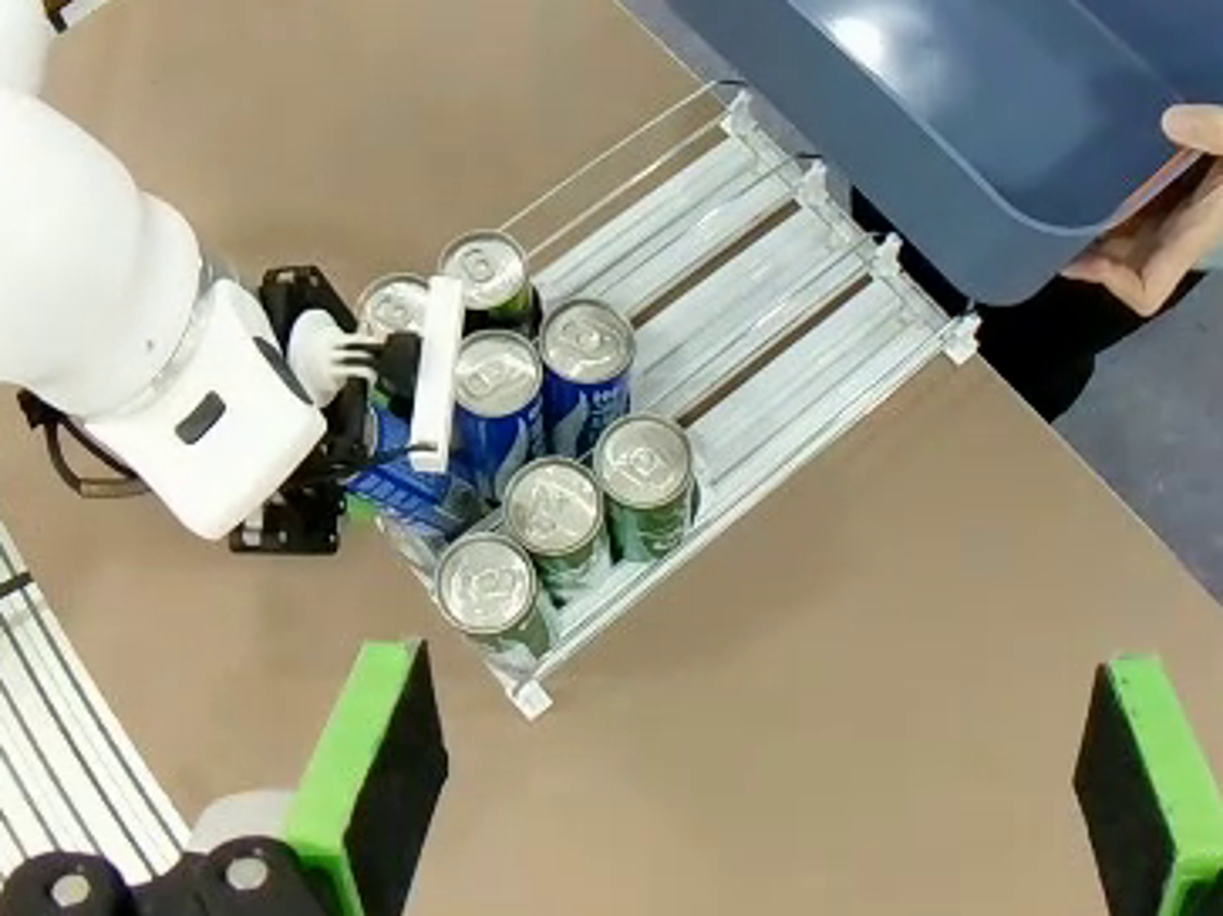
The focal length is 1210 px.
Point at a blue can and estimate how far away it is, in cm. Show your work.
Location: (584, 335)
Opposite edges: (544, 380), (628, 380)
Size in pixels = 628 - 544 = 84 px
True size: about 4.7 cm
Depth = focal length * true size / size in pixels = 1210 * 4.7 / 84 = 67.7 cm
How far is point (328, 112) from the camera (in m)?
0.864
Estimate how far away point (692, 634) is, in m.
0.724
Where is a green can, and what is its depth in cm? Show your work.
Location: (645, 459)
Opposite edges: (603, 493), (697, 481)
Size in pixels = sqrt((697 - 603)^2 + (493 - 481)^2) = 95 px
True size: about 4.8 cm
Depth = focal length * true size / size in pixels = 1210 * 4.8 / 95 = 61.1 cm
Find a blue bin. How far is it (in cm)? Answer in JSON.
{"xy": [982, 25], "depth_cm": 66.9}
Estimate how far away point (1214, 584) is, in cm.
169.5
